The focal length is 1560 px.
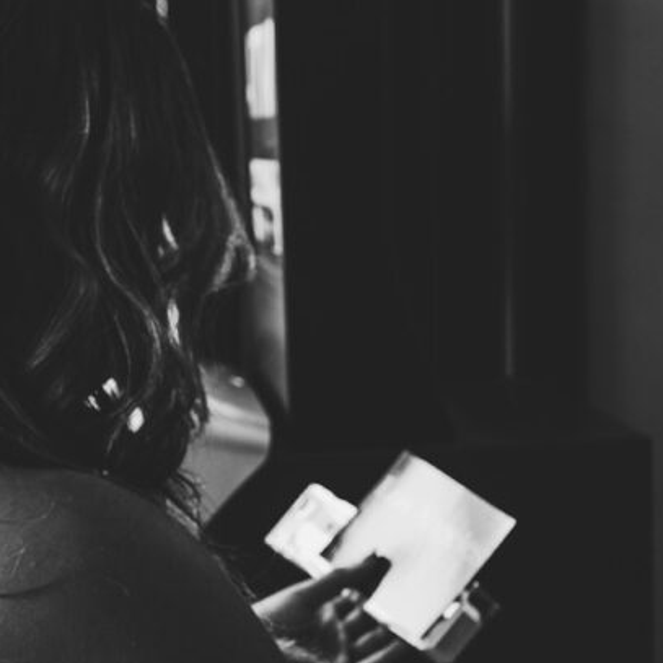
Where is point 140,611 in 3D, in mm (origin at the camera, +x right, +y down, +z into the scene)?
(-89, 131, 728)

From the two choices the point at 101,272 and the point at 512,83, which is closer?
the point at 101,272

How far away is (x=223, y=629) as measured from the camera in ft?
2.45

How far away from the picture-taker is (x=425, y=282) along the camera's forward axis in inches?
81.9

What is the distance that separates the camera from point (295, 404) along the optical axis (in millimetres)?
1610

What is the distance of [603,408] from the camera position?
2.01 m

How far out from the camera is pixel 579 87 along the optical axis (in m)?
2.02

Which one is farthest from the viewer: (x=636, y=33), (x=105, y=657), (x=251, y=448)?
(x=636, y=33)

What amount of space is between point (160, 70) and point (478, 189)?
49.3 inches

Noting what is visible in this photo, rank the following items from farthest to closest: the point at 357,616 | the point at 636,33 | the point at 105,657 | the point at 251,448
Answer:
the point at 636,33 > the point at 251,448 > the point at 357,616 > the point at 105,657

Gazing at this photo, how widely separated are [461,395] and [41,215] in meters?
1.19

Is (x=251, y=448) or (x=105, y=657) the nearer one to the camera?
(x=105, y=657)

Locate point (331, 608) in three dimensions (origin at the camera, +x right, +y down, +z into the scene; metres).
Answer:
(0.00, 0.22, 1.22)

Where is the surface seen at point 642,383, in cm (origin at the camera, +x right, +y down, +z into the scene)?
(38, 6, 190)

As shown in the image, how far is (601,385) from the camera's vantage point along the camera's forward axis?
79.1 inches

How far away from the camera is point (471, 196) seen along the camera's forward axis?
208 cm

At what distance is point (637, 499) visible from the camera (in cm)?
163

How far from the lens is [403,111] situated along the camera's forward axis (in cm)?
206

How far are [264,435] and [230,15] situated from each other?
2.59ft

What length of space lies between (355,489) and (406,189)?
24.3 inches

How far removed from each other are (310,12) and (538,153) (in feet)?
1.79

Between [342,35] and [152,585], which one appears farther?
[342,35]

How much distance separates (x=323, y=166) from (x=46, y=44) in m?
0.79
